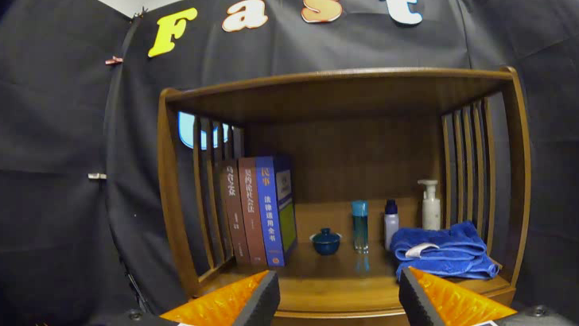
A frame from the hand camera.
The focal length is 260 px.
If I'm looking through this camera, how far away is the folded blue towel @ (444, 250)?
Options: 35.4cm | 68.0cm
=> 35.4cm
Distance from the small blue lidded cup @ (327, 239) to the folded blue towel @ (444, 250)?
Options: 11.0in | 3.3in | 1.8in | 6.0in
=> 11.0in
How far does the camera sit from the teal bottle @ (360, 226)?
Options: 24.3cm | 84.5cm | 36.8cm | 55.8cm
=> 55.8cm
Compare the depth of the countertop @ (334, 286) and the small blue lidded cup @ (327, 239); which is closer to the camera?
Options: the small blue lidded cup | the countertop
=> the countertop
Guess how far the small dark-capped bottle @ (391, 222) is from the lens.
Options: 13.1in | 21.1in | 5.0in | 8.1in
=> 21.1in
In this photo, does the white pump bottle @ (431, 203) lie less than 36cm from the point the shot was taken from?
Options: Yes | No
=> No
